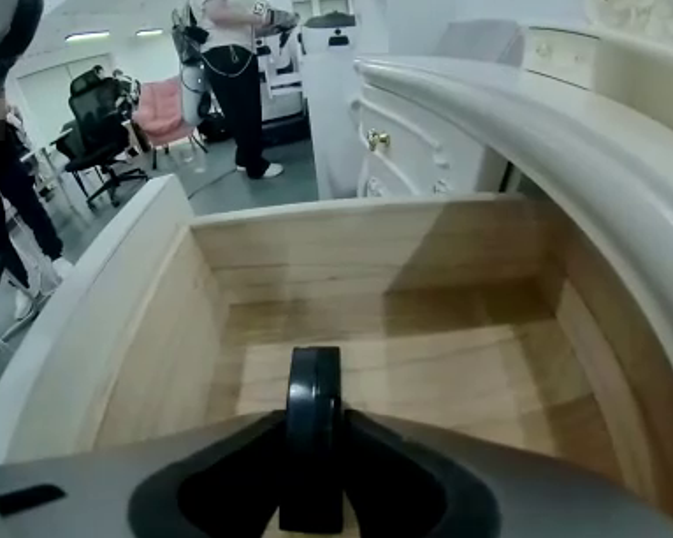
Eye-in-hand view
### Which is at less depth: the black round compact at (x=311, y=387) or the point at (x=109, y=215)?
black round compact at (x=311, y=387)

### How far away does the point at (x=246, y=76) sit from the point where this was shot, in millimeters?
1368

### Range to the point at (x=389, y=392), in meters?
0.144

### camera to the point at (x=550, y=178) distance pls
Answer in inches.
3.4

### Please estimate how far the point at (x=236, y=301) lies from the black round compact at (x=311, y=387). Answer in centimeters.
11.1

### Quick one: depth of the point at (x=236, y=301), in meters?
0.189

